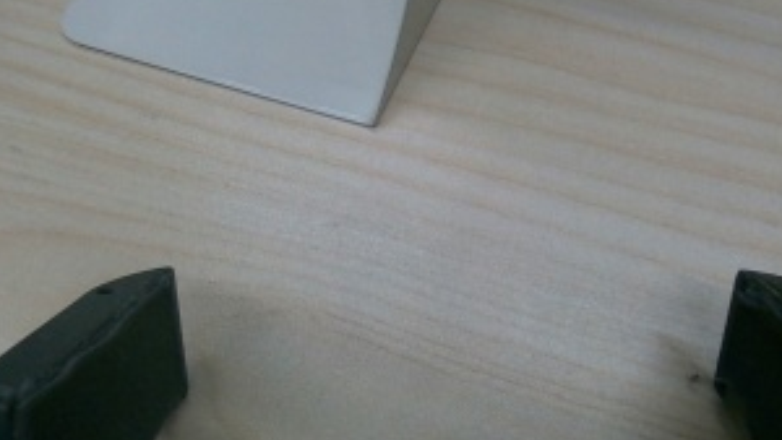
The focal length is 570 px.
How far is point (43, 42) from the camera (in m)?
0.139
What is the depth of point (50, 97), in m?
0.130
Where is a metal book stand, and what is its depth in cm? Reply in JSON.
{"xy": [264, 19], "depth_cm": 13.7}
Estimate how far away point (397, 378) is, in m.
0.101
